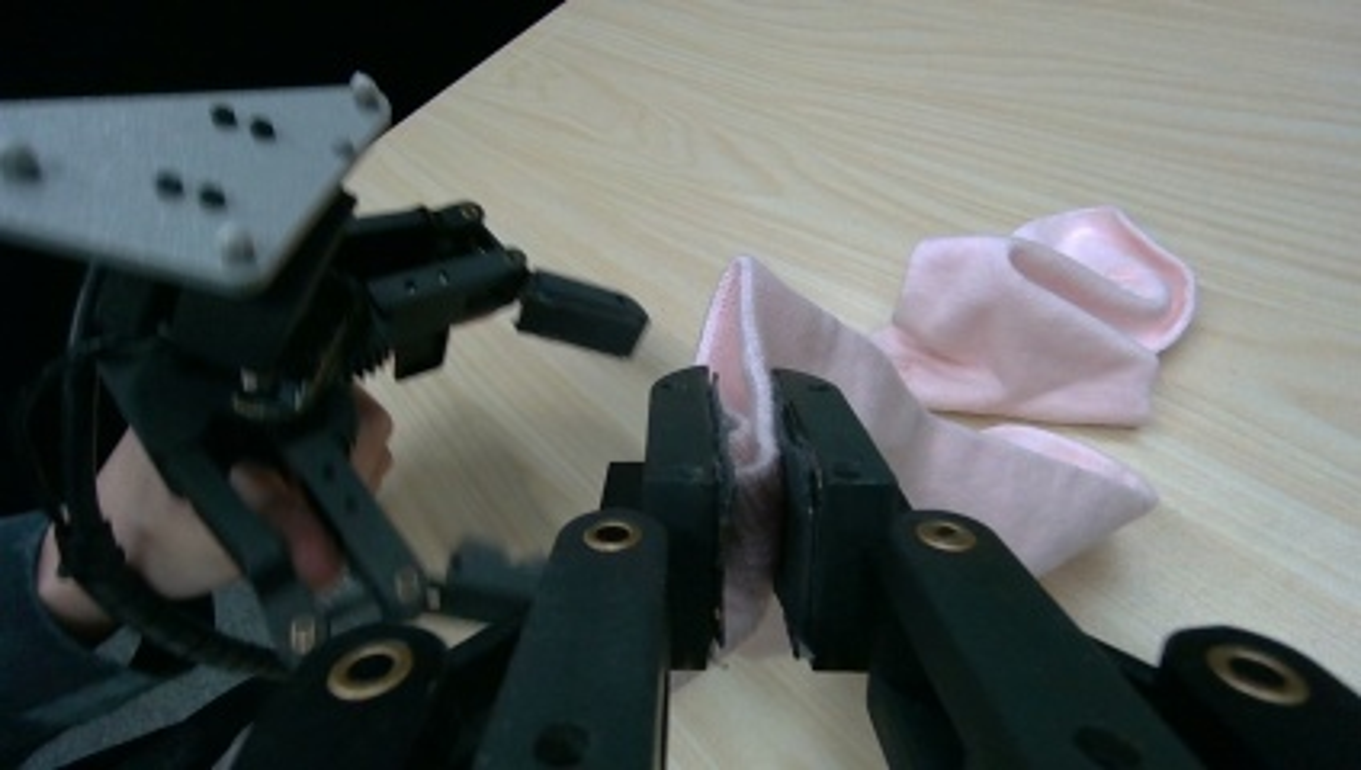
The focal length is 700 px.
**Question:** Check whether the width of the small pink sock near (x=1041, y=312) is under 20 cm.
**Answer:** yes

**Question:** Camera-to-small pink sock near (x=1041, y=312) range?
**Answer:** ~20.0 cm

